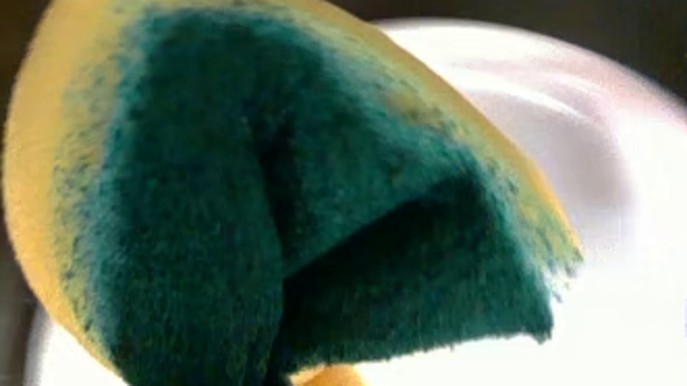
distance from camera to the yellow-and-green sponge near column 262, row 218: 77mm.
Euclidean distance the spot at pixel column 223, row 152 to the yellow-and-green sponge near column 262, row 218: 9mm.
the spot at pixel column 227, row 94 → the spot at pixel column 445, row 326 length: 39mm.
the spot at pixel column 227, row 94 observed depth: 76mm.
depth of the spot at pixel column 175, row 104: 72mm.
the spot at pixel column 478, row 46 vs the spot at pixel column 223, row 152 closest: The spot at pixel column 223, row 152.
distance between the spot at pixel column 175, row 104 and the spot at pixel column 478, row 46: 122mm.
